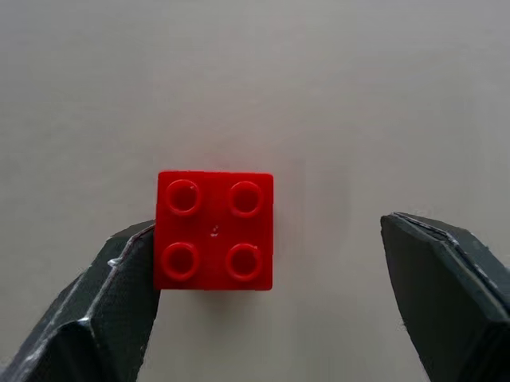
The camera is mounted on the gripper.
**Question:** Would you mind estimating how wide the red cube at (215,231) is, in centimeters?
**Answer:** 3.2 cm.

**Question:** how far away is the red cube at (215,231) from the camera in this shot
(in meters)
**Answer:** 0.085 m.

